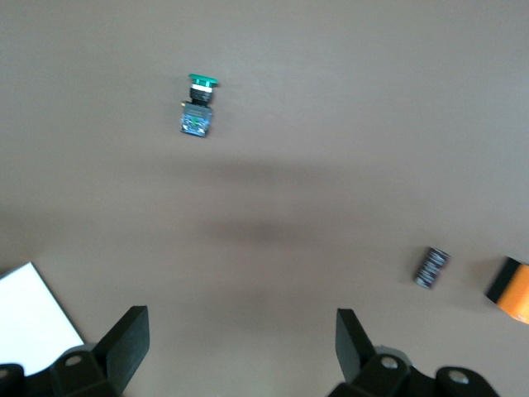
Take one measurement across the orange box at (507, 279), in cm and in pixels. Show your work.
Real span ≈ 8.8 cm
Endpoints: (507, 258), (507, 313)
Span in the image = 313 − 258 = 55 px
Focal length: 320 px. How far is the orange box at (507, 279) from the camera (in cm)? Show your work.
Depth = focal length × real span / span in the image = 320 × 8.8 / 55 = 51.2 cm
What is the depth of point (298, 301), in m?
0.533
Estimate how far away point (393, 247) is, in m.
0.510
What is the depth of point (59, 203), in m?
0.484
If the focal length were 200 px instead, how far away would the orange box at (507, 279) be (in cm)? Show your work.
Depth = focal length × real span / span in the image = 200 × 8.8 / 55 = 32.0 cm
